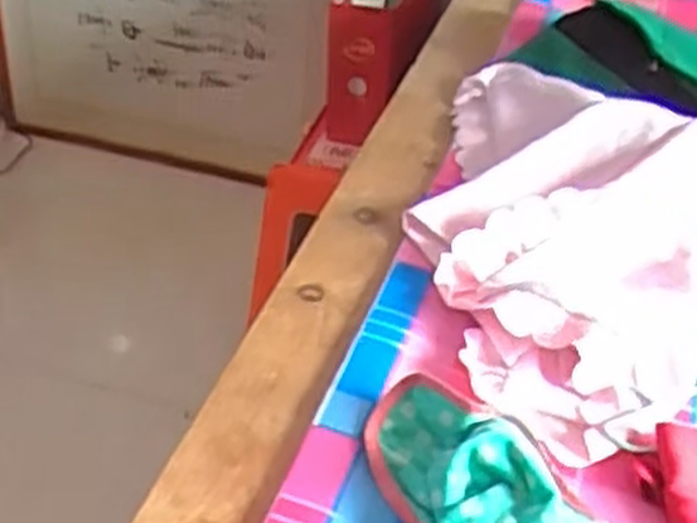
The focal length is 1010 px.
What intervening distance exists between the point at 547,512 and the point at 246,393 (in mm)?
259

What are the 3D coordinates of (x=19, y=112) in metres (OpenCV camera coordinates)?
(-0.777, -0.351, 2.377)

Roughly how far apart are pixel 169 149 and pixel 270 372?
5.017ft

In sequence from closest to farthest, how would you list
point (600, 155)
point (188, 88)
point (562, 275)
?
point (562, 275)
point (600, 155)
point (188, 88)

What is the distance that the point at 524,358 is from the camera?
33.91 inches

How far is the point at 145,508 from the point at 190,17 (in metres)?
1.51

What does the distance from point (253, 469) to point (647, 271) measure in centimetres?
43.4

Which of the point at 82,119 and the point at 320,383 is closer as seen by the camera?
the point at 320,383

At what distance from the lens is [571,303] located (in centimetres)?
91.6

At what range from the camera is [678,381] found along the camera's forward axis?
33.84 inches

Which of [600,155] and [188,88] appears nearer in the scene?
[600,155]

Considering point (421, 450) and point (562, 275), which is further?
point (562, 275)

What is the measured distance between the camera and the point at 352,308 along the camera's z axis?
0.91 m

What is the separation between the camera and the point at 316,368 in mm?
831

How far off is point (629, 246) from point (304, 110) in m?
1.27

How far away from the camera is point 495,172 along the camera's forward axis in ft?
3.40

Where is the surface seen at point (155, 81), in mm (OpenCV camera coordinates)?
(-416, -388, 2183)

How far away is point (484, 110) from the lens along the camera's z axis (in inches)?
46.39

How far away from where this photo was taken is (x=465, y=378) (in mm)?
857

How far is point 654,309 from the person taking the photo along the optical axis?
36.65 inches

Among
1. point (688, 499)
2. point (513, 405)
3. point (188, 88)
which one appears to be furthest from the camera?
point (188, 88)

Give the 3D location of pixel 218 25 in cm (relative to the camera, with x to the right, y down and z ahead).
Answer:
(-26.4, -47.8, 206.6)

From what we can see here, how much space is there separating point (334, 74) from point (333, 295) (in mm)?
946
